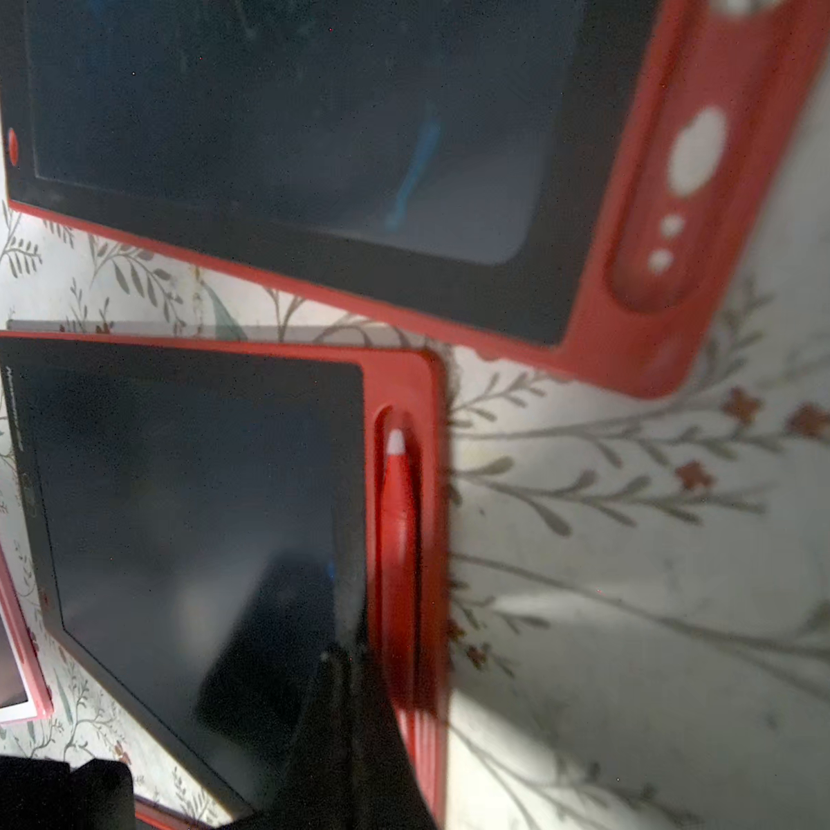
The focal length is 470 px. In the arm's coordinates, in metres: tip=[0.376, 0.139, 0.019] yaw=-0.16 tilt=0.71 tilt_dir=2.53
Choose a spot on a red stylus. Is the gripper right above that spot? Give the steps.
Red stylus: pixel (399, 555)
Going straight down, the gripper lands at: (362, 666)
Error right in the image ≈ 0.008 m
Error up in the image ≈ 0.027 m
Image right, in the arm's axes = (cos(yaw), sin(yaw)) = (cos(-0.16), sin(-0.16)) = (0.987, -0.159)
Image up, in the arm's axes = (-sin(yaw), cos(yaw)) = (0.159, 0.987)
Move = error right × image right + error up × image up = 0.008 × (0.987, -0.159) + 0.027 × (0.159, 0.987) = (0.012, 0.025) m
New position = tip + move = (0.376, 0.139) + (0.012, 0.025) = (0.388, 0.164) m
Length of the move = √(0.012² + 0.025²) = 0.028 m
Lined up (within 0.02 m)? 0.028 ≥ 0.02, so no
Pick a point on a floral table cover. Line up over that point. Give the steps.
Floral table cover: pixel (745, 572)
Going straight down, the gripper lands at: (362, 666)
Error right in the image ≈ 0.057 m
Error up in the image ≈ 0.037 m
Image right, in the arm's axes = (cos(yaw), sin(yaw)) = (cos(-0.16), sin(-0.16)) = (0.987, -0.159)
Image up, in the arm's axes = (-sin(yaw), cos(yaw)) = (0.159, 0.987)
Move = error right × image right + error up × image up = 0.057 × (0.987, -0.159) + 0.037 × (0.159, 0.987) = (0.062, 0.027) m
New position = tip + move = (0.376, 0.139) + (0.062, 0.027) = (0.438, 0.166) m
Length of the move = √(0.062² + 0.027²) = 0.068 m
Lined up to begin with (within 0.02 m)? 0.068 ≥ 0.02, so no
